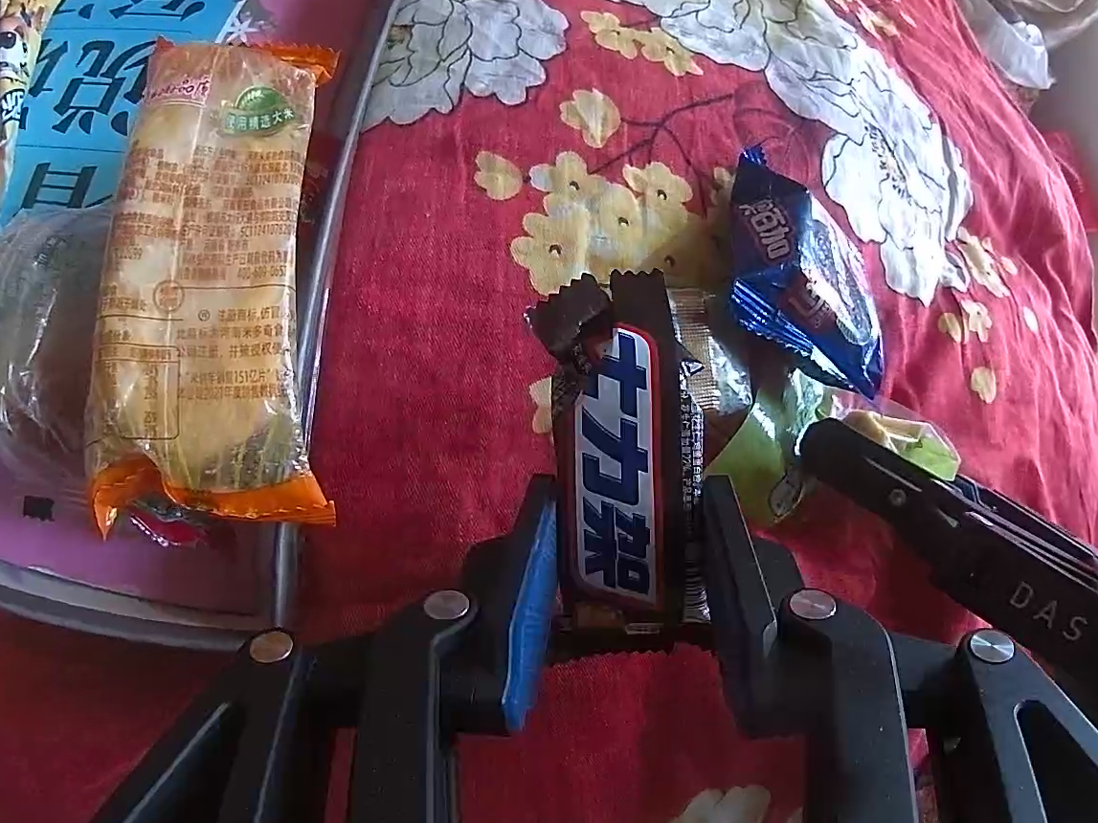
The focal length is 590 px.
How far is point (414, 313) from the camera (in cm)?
14.5
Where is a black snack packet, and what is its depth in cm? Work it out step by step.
Location: (624, 412)
Endpoints: (557, 468), (701, 454)
Apparent size = √((701 − 557)² + (468 − 454)²) = 145 px
Physical size ≈ 2.8 cm
Distance = focal length × physical size / apparent size = 590 × 2.8 / 145 = 11.4 cm
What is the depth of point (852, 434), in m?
0.169
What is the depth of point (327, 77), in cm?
11.3
